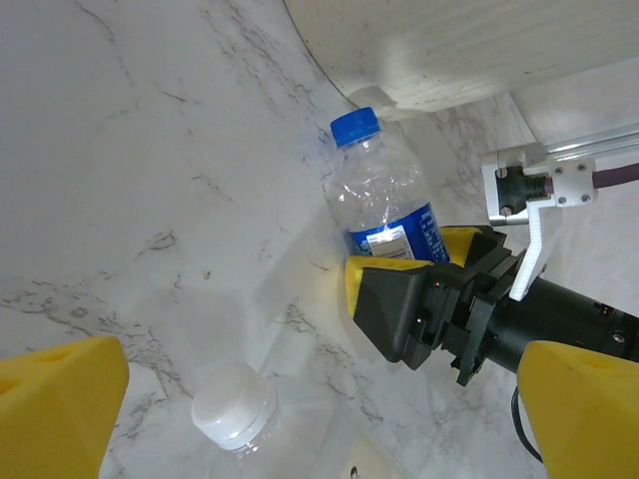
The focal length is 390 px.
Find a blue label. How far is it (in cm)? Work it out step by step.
Position in the image: (413, 237)
Edges: (373, 256), (440, 231)
Size in pixels = sqrt((440 - 373)^2 + (256 - 231)^2) = 72 px
Actual size: about 4.7 cm
Depth = focal length * actual size / size in pixels = 390 * 4.7 / 72 = 25.5 cm
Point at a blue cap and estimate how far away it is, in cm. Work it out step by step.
Position in the image: (360, 124)
Edges: (332, 134), (376, 118)
Size in pixels = sqrt((376 - 332)^2 + (134 - 118)^2) = 47 px
Actual size: about 2.9 cm
Depth = focal length * actual size / size in pixels = 390 * 2.9 / 47 = 24.1 cm
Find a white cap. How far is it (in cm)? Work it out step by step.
Position in the image: (236, 401)
Edges: (204, 380), (261, 429)
Size in pixels = sqrt((261 - 204)^2 + (429 - 380)^2) = 75 px
Actual size: about 3.1 cm
Depth = focal length * actual size / size in pixels = 390 * 3.1 / 75 = 16.1 cm
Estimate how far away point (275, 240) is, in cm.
22.4
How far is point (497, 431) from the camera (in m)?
0.434
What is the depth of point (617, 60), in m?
0.228
